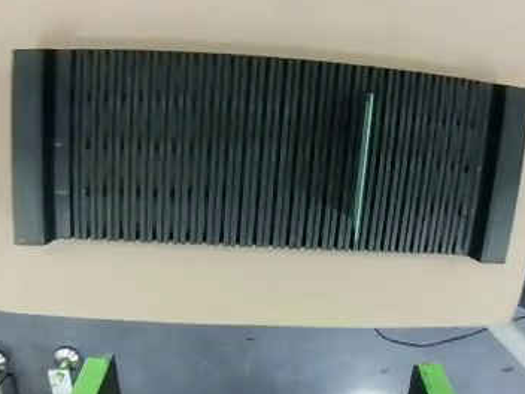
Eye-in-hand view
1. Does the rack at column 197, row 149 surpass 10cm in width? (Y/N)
Y.
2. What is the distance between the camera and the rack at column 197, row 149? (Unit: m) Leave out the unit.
0.477
